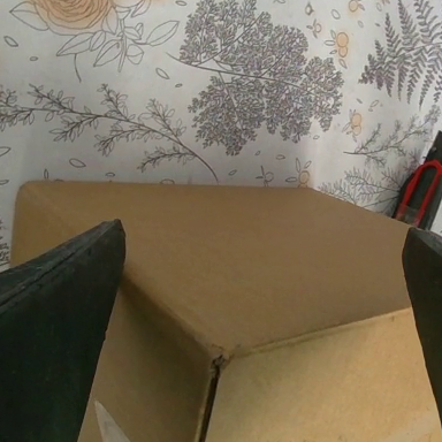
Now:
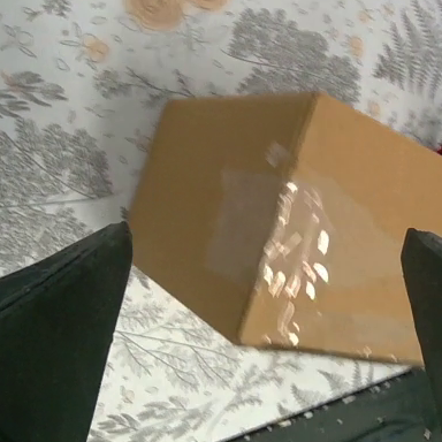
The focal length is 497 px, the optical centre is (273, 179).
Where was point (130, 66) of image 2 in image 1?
[33, 81]
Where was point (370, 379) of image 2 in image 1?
hidden
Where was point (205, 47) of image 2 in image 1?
[146, 51]
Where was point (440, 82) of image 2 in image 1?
[431, 85]
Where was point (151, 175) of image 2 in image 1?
hidden
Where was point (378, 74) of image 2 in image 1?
[364, 78]
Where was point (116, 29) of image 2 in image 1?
[9, 27]
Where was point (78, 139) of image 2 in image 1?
out of view
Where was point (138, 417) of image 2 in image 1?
out of view
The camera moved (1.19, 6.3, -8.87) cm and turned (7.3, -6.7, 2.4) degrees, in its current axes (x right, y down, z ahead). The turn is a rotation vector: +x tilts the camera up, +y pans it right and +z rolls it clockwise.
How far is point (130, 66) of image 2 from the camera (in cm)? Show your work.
Same point in image 1: (33, 81)
Lens distortion: small
Without the rotation = (33, 81) rotated by (-7.3, 6.7, -2.4) degrees = (102, 157)
Disparity in y = 157 − 66 = 91 px
Pixels from centre = 157 − 179 = -22 px
Depth = (focal length × move down − pixels from centre × move ahead) ÷ disparity = (497 × 6.3 − (-22) × (-8.87)) ÷ 91 = (3131.1 − 195.14) ÷ 91 = 2935.96 ÷ 91 = 32.3 cm
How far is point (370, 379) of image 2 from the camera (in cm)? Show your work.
Same point in image 1: hidden, so can't triangulate
Depth by eye ≈ 48.7 cm
